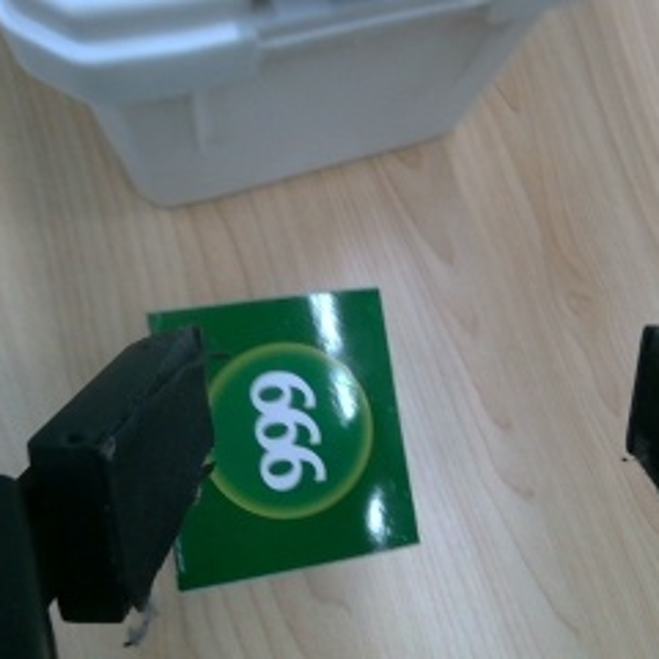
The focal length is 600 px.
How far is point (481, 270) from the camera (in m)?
0.290
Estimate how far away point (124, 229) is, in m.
0.260
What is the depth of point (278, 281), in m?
0.270
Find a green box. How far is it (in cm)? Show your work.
Location: (306, 503)
Endpoints: (267, 299), (299, 567)
Span in pixels = √((299 − 267)² + (567 − 299)²) = 270 px
Actual span ≈ 8.3 cm
Depth = focal length × actual span / span in pixels = 600 × 8.3 / 270 = 18.4 cm
